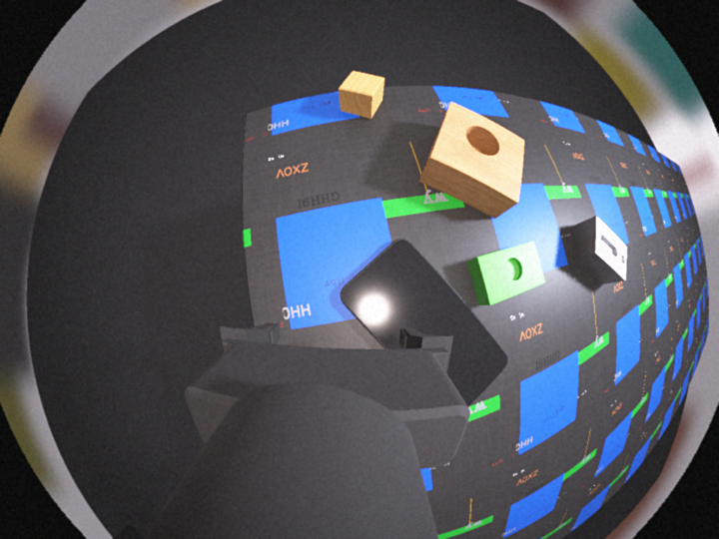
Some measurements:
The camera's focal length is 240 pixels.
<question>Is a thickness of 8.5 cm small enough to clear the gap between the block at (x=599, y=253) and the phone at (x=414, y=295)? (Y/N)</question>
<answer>Y</answer>
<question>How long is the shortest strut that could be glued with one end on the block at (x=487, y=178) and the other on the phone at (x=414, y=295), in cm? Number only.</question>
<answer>6.2</answer>
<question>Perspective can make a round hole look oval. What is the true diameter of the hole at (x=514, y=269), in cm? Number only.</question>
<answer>2.1</answer>
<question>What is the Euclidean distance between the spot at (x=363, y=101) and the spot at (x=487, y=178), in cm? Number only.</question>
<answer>14.4</answer>
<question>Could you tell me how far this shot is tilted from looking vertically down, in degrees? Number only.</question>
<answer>8</answer>
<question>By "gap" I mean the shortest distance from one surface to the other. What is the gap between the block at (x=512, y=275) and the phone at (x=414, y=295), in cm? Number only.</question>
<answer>1.0</answer>
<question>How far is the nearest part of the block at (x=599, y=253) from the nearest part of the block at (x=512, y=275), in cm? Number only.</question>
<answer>8.0</answer>
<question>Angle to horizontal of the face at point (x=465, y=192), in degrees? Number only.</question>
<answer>90</answer>
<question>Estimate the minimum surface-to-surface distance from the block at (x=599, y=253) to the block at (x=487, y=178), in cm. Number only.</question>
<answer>12.2</answer>
